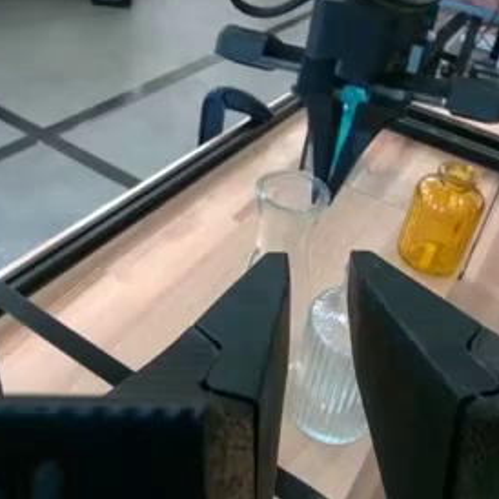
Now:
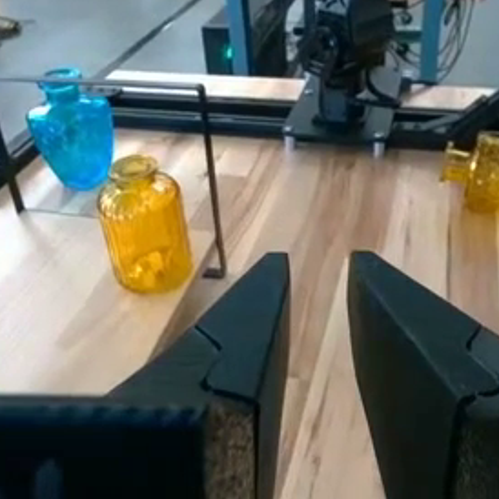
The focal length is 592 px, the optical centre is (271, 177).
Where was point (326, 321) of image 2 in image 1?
out of view
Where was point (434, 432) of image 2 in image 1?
on the gripper
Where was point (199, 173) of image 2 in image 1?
hidden
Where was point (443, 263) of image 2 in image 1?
out of view
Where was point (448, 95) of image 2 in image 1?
out of view
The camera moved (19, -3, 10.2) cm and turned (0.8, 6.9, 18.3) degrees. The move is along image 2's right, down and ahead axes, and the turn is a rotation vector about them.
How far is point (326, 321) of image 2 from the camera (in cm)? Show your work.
In image 1: out of view, so can't triangulate
Estimated depth ≈ 47.3 cm
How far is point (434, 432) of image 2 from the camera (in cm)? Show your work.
In image 1: it moves with the camera, so can't triangulate
Estimated depth ≈ 6.6 cm
